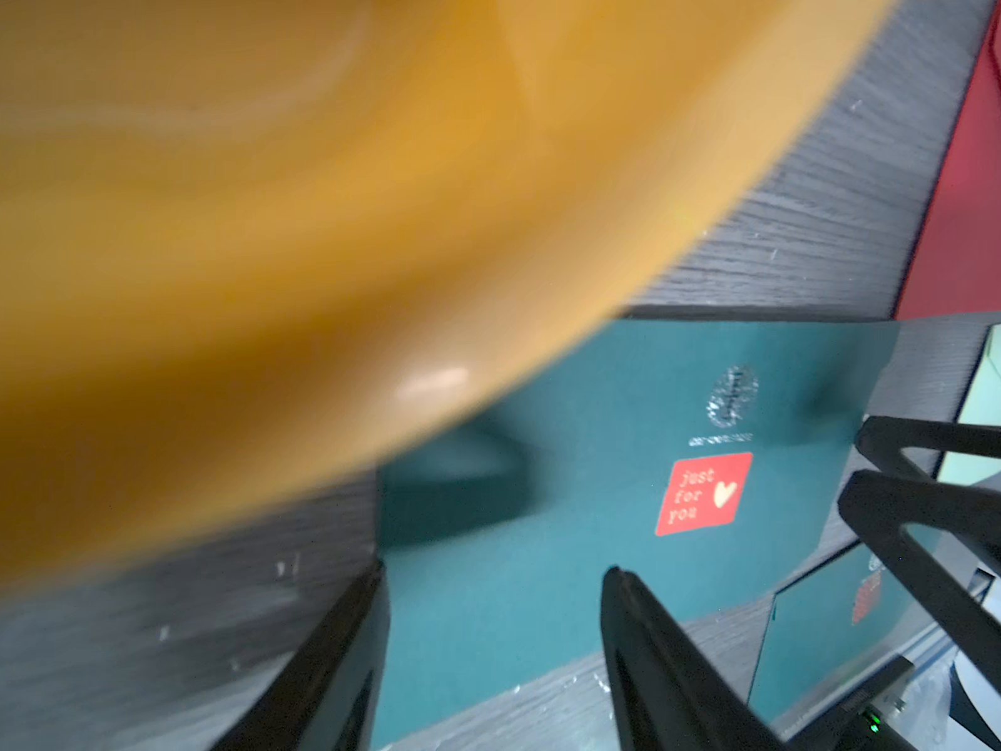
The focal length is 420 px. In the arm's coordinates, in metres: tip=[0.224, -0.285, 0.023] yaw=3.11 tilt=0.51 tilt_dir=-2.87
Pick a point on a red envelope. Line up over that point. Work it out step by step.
Red envelope: pixel (961, 270)
Where the gripper would land: (468, 574)
Error right in the picture: about 0.243 m
Error up in the picture: about 0.055 m
Picture right, in the arm's axes = (cos(yaw), sin(yaw)) = (cos(3.11), sin(3.11)) = (-1.000, 0.032)
Picture up, in the arm's axes = (-sin(yaw), cos(yaw)) = (-0.032, -1.000)
Move = error right * picture right + error up * picture up = 0.243 * (-1.000, 0.032) + 0.055 * (-0.032, -1.000) = (-0.245, -0.047) m
New position = tip + move = (0.224, -0.285) + (-0.245, -0.047) = (-0.021, -0.332) m
Length of the move = sqrt((-0.245)^2 + (-0.047)^2) = 0.249 m
Lined up to begin with (within 0.02 m)? 0.249 >= 0.02, so no
